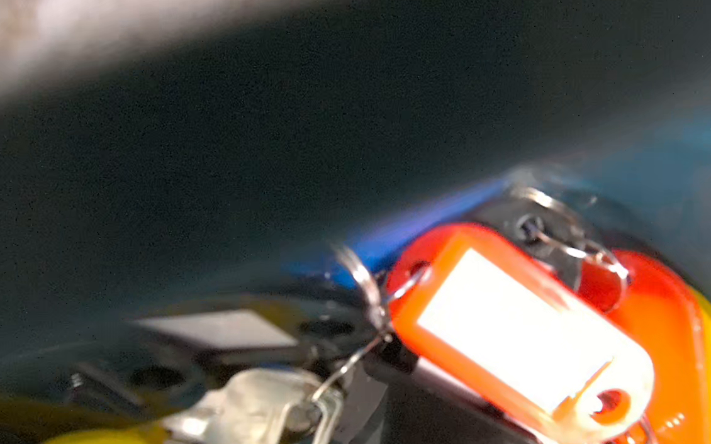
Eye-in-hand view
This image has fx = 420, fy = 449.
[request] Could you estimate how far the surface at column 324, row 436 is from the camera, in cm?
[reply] I'd say 6.8 cm.
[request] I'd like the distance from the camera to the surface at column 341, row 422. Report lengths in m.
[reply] Close to 0.068 m.
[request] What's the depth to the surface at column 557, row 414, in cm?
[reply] 6.2 cm from the camera.
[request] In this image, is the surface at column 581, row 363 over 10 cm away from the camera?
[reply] no
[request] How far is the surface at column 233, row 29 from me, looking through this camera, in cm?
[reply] It's roughly 6.8 cm from the lens.
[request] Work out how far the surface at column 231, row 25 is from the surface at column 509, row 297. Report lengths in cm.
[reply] I get 5.4 cm.
